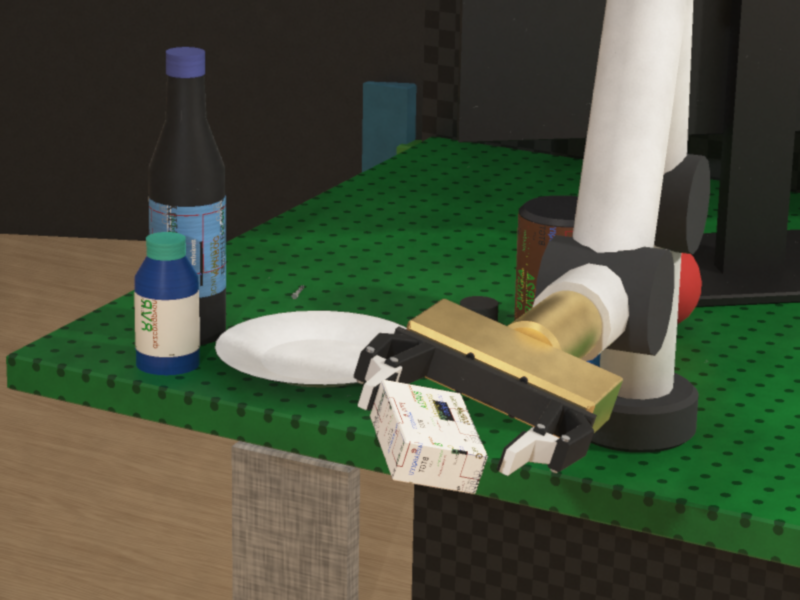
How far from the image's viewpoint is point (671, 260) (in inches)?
59.04

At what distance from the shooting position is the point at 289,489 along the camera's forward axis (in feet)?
10.71

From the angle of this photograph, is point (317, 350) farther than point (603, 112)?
Yes

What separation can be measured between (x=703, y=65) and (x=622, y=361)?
1.332ft

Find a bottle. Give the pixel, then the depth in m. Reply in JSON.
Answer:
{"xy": [192, 185], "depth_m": 1.789}

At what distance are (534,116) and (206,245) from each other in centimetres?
31.6

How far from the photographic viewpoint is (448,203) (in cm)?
220.8

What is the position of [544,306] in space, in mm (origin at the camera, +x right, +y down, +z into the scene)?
(87, 4, 1396)

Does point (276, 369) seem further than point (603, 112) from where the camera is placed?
Yes

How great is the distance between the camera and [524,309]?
6.024 feet

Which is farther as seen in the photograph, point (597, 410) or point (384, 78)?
point (384, 78)

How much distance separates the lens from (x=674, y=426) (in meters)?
1.64

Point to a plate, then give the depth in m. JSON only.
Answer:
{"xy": [301, 346], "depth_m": 1.825}

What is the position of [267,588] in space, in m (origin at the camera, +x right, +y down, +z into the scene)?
(-0.191, 0.415, 3.333)

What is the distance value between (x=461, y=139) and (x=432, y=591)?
0.81m

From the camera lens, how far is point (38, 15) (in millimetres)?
4888

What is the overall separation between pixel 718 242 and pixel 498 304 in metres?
0.24

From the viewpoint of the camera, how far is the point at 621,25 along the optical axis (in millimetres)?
1516

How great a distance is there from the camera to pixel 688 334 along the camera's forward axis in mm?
1879
